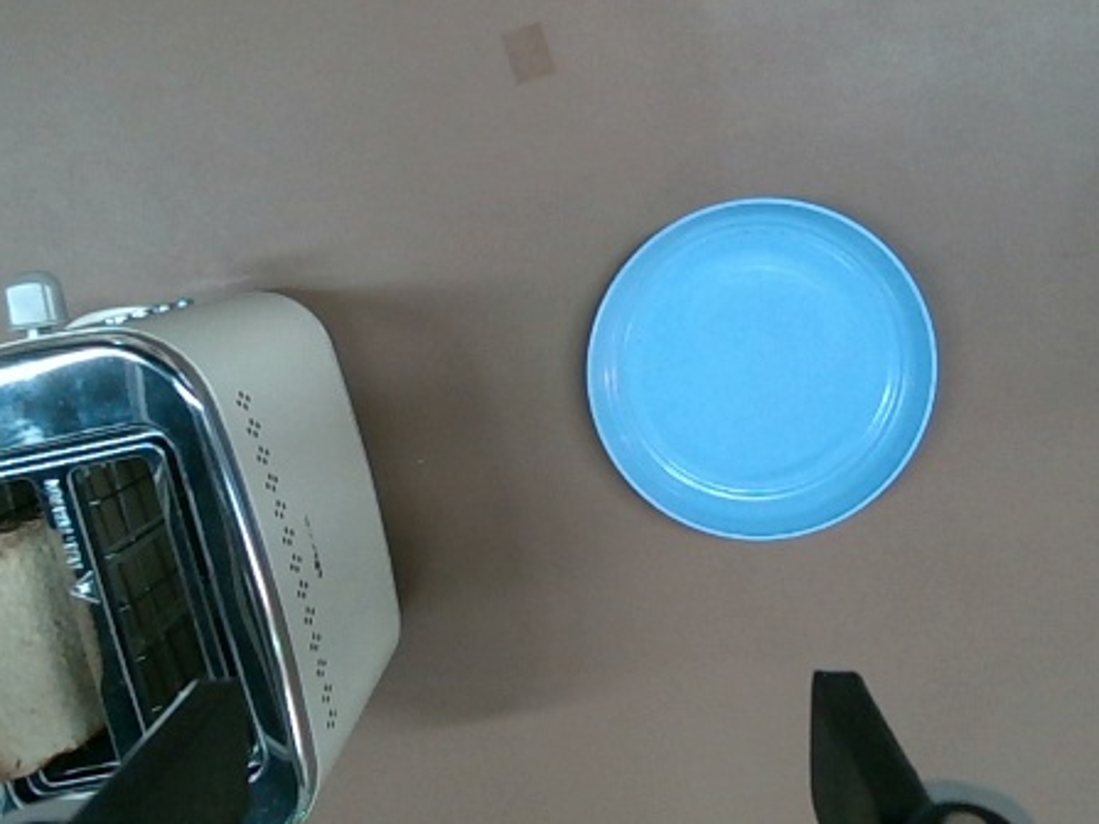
Which item is narrower across in real life, the plate at (765, 345) or the bread slice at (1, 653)? -> the bread slice
If the plate at (765, 345) were picked up and set down at the bread slice, which way would it have moved across the image: left or right? -> left
Considering only the image's vertical axis, to reach the plate at (765, 345), which way does the bread slice need to move? -> up
